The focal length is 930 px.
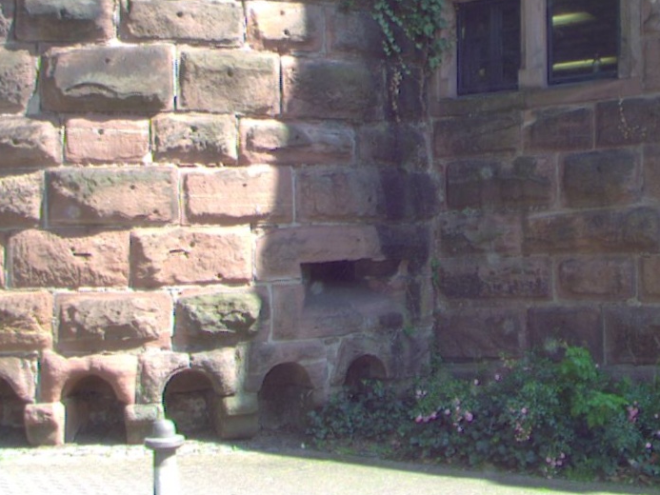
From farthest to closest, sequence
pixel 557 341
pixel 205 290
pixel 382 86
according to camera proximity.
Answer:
pixel 382 86
pixel 205 290
pixel 557 341

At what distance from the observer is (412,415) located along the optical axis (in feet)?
25.4

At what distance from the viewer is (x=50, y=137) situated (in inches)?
272

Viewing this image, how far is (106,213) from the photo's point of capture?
6.91 meters

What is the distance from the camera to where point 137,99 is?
272 inches

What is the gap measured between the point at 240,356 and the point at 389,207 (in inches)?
67.0

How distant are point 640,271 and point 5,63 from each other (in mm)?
4911

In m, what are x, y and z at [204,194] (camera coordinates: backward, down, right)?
(-7.05, -0.37, -0.91)

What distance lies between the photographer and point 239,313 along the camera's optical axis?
22.9 feet

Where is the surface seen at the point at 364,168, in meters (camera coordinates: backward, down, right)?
(-7.62, -0.61, 0.29)

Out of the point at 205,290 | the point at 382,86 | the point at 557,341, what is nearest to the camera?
the point at 557,341

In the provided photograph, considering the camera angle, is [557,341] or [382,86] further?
[382,86]

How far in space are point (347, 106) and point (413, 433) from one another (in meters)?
2.51

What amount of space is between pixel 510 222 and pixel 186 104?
109 inches

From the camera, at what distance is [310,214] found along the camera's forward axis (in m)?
7.34

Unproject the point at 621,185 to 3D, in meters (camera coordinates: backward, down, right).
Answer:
(-7.02, -0.46, 2.24)

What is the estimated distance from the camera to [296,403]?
301 inches

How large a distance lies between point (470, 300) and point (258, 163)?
2142mm

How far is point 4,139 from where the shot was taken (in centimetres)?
692

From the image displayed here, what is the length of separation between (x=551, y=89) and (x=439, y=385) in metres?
2.51

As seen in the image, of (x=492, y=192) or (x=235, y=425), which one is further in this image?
(x=492, y=192)

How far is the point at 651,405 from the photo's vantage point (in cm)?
611

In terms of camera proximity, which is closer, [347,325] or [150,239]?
[150,239]
